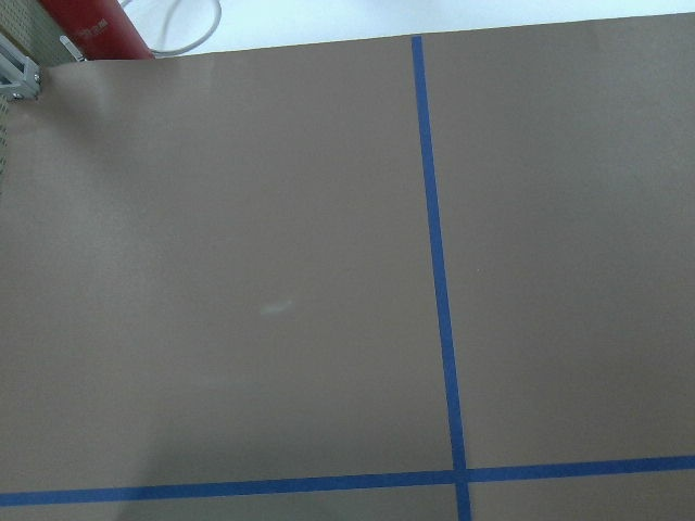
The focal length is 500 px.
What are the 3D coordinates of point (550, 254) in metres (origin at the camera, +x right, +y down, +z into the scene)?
(0.175, -0.007, 0.435)

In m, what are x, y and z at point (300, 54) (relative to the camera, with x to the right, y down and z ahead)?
(-0.046, -0.205, 0.496)

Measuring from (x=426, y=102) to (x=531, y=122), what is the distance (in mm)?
99

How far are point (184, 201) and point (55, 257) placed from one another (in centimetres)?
12.7

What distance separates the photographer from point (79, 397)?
430 mm

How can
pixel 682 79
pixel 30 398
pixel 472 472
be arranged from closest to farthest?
pixel 472 472, pixel 30 398, pixel 682 79

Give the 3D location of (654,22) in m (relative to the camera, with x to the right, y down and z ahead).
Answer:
(0.295, -0.231, 0.482)

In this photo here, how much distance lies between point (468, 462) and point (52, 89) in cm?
52.4

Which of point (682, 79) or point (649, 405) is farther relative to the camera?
point (682, 79)

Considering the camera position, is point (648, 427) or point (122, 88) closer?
point (648, 427)

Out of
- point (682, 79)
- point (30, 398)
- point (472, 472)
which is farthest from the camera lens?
point (682, 79)

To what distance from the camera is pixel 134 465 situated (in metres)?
0.415

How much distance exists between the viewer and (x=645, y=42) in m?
0.477

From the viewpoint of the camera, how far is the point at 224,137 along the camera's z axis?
0.480 meters

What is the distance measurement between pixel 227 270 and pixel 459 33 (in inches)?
12.59

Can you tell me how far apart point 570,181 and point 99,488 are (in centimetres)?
47.9

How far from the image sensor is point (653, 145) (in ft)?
1.485

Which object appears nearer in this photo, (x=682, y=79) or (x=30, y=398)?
(x=30, y=398)

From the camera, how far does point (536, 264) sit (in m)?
0.434

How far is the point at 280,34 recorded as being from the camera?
0.609 metres

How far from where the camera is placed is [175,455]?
0.415 m

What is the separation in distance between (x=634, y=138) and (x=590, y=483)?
300 mm

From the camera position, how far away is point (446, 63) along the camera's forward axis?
0.484 metres
